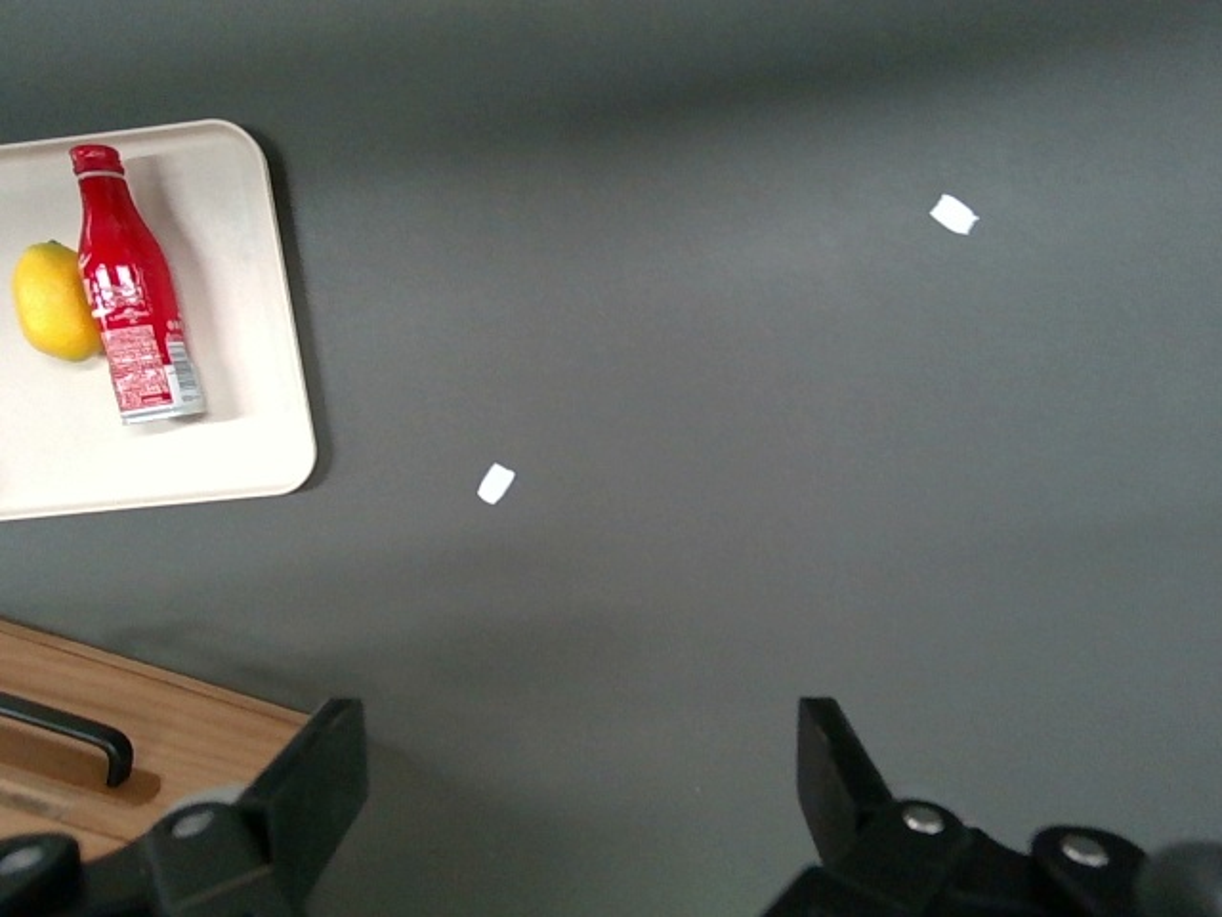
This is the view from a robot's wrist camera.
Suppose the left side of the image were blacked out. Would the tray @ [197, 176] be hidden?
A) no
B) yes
B)

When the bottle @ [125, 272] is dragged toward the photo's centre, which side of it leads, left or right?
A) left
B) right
B)

